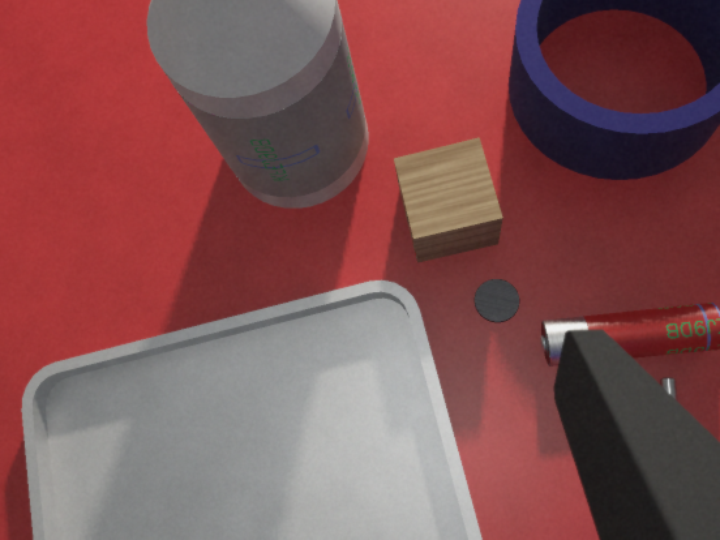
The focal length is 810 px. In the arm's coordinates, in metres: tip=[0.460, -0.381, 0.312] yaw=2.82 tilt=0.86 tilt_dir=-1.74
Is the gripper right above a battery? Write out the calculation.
Battery: at (643, 330)
Going straight down, the gripper lands at: (381, 445)
Error right in the image ~ 0.102 m
Error up in the image ~ 0.042 m
Image right, in the arm's axes = (cos(yaw), sin(yaw)) = (cos(2.82), sin(2.82)) = (-0.949, 0.316)
Image up, in the arm's axes = (-sin(yaw), cos(yaw)) = (-0.316, -0.949)
Move = error right * image right + error up * image up = 0.102 * (-0.949, 0.316) + 0.042 * (-0.316, -0.949) = (-0.110, -0.008) m
Goal = tip + move = (0.460, -0.381) + (-0.110, -0.008) = (0.350, -0.389) m
Length of the move = sqrt((-0.110)**2 + (-0.008)**2) = 0.110 m
Lined up (within 0.02 m)? 0.110 >= 0.02, so no
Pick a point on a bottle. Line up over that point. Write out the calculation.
Bottle: at (258, 54)
Going straight down, the gripper lands at: (381, 445)
Error right in the image ~ -0.027 m
Error up in the image ~ 0.114 m
Image right, in the arm's axes = (cos(yaw), sin(yaw)) = (cos(2.82), sin(2.82)) = (-0.949, 0.316)
Image up, in the arm's axes = (-sin(yaw), cos(yaw)) = (-0.316, -0.949)
Move = error right * image right + error up * image up = -0.027 * (-0.949, 0.316) + 0.114 * (-0.316, -0.949) = (-0.010, -0.117) m
Goal = tip + move = (0.460, -0.381) + (-0.010, -0.117) = (0.450, -0.498) m
Length of the move = sqrt((-0.010)**2 + (-0.117)**2) = 0.117 m
Lined up before moving (within 0.02 m)? 0.117 >= 0.02, so no
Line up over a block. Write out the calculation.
Block: at (449, 200)
Going straight down, the gripper lands at: (381, 445)
Error right in the image ~ 0.030 m
Error up in the image ~ 0.093 m
Image right, in the arm's axes = (cos(yaw), sin(yaw)) = (cos(2.82), sin(2.82)) = (-0.949, 0.316)
Image up, in the arm's axes = (-sin(yaw), cos(yaw)) = (-0.316, -0.949)
Move = error right * image right + error up * image up = 0.030 * (-0.949, 0.316) + 0.093 * (-0.316, -0.949) = (-0.058, -0.079) m
Goal = tip + move = (0.460, -0.381) + (-0.058, -0.079) = (0.402, -0.460) m
Length of the move = sqrt((-0.058)**2 + (-0.079)**2) = 0.098 m
Lined up before moving (within 0.02 m)? 0.098 >= 0.02, so no
